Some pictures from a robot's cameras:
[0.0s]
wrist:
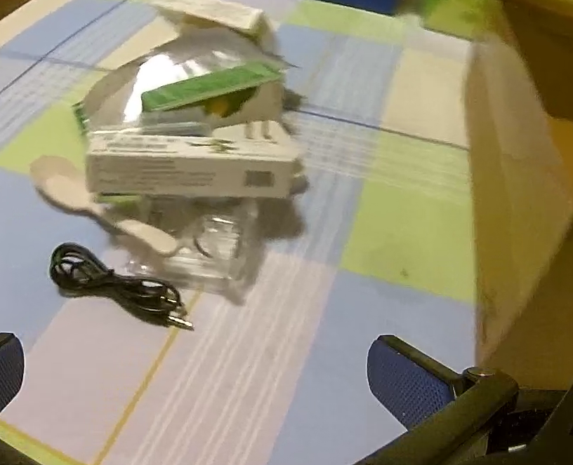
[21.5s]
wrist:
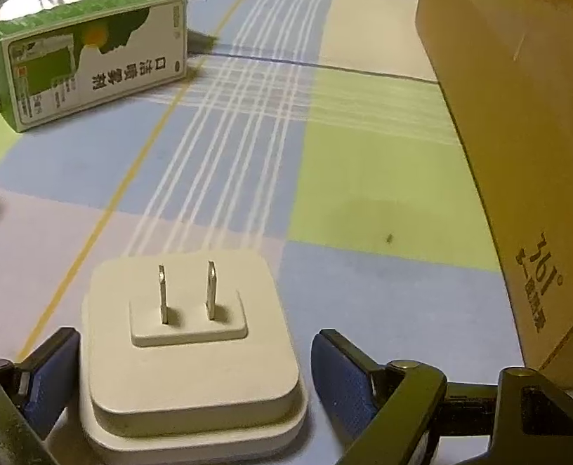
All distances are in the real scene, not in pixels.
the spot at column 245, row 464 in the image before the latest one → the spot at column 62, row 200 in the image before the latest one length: 228 millimeters.
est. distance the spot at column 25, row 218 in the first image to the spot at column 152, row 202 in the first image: 103 millimeters.
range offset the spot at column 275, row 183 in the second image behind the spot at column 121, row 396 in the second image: 132 millimeters.
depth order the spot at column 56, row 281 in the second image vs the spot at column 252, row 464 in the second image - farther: The spot at column 56, row 281 in the second image.
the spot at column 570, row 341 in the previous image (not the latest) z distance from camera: 247 millimeters.
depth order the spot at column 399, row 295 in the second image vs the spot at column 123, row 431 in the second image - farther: The spot at column 399, row 295 in the second image.
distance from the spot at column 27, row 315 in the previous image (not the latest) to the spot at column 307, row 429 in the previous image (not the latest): 177 millimeters.
